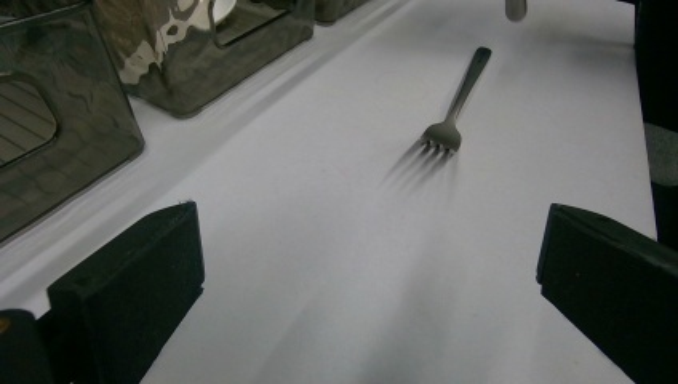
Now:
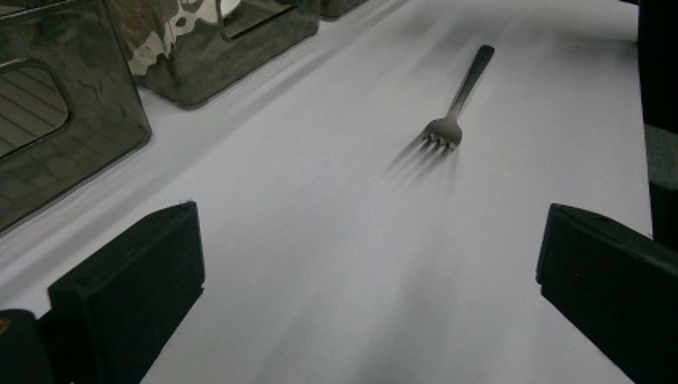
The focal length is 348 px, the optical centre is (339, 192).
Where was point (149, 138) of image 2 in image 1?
[142, 149]
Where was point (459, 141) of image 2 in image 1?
[459, 146]
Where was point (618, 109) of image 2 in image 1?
[617, 110]
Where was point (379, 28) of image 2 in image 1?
[375, 31]
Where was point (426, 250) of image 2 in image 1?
[427, 259]
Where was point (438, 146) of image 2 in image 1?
[438, 151]
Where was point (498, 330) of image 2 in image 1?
[502, 341]
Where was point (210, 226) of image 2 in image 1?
[205, 238]
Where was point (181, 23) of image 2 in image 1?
[172, 31]
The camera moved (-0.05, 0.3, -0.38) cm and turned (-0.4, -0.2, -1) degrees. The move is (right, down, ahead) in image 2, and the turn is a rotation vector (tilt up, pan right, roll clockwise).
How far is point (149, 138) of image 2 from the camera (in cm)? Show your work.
Match in image 1: (142, 149)
Lens distortion: small
Corrected for the turn = (142, 149) rotated by (0.4, 0.2, 1) degrees = (144, 143)
Parallax in x = 144 − 149 = -5 px, too small to triangulate
Estimated depth ≈ 19.4 cm
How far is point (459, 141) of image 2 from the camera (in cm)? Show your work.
Match in image 1: (459, 146)
Lens distortion: small
Corrected for the turn = (459, 146) rotated by (0.4, 0.2, 1) degrees = (461, 146)
Parallax in y = 146 − 141 = 5 px, too small to triangulate
Estimated depth ≈ 21.7 cm
